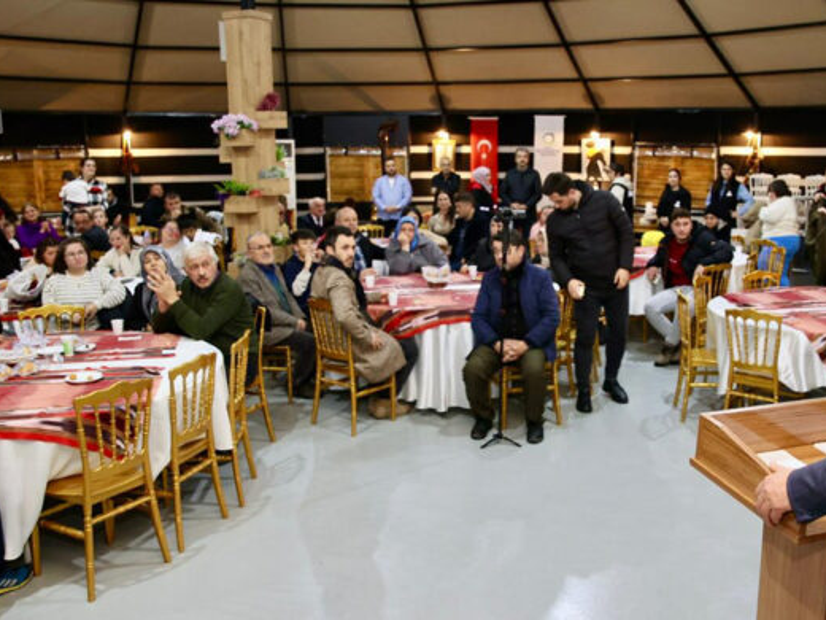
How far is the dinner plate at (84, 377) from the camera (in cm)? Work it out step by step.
Opposite edges: (64, 379), (103, 375)
True size ≈ 18.3 cm
Size in the image = sqrt((103 - 64)^2 + (379 - 375)^2) = 39 px
Focal length ≈ 810 px
Depth = focal length * true size / size in the image = 810 * 18.3 / 39 = 380.1 cm
